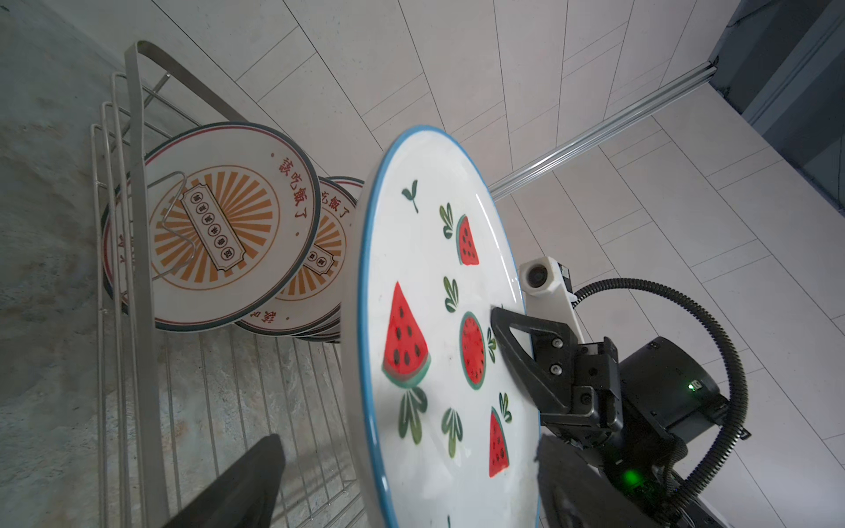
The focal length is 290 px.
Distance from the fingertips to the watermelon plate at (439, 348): 2.1 inches.
